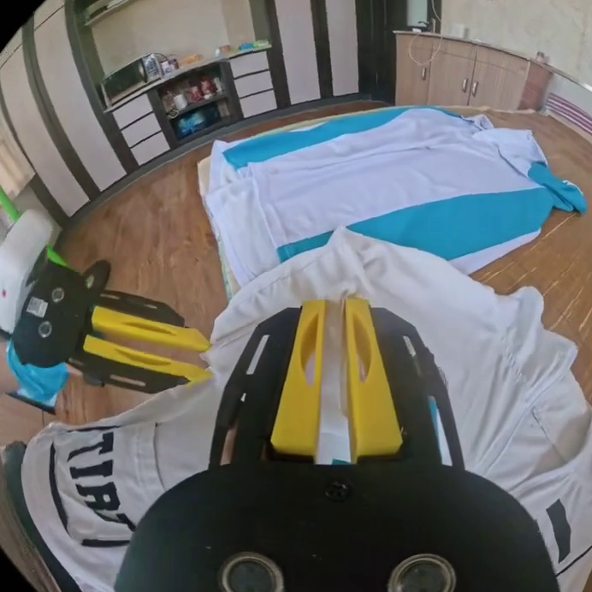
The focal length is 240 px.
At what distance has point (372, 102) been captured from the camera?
245.8 centimetres

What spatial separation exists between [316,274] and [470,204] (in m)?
0.319

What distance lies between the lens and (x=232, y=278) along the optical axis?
342 mm

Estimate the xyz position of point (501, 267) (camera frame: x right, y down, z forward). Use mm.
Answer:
(290, -45, 257)

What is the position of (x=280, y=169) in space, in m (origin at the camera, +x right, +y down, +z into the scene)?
(-0.033, -0.217, 0.386)

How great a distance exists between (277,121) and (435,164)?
2754 millimetres

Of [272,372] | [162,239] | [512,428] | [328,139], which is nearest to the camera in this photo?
[272,372]

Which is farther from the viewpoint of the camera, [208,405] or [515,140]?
[515,140]

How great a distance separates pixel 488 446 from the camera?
15.0 centimetres

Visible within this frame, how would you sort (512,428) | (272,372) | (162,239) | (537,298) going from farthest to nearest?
(162,239), (537,298), (512,428), (272,372)

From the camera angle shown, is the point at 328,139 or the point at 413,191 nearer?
the point at 413,191

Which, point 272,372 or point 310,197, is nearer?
point 272,372

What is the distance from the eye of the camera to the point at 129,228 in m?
1.826

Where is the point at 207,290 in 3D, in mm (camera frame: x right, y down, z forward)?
(-460, -30, 1214)

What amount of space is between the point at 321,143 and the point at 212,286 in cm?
90.9

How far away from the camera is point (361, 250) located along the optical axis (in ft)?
0.927

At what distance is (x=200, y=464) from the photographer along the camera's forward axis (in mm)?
203

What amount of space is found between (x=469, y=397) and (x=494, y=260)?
211 mm

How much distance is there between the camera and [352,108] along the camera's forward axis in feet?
7.832

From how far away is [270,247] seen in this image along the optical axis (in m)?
0.343

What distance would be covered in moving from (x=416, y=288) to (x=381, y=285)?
0.041 meters

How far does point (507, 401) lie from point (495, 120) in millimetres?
1176

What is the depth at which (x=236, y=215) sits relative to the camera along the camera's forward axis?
40.5 cm
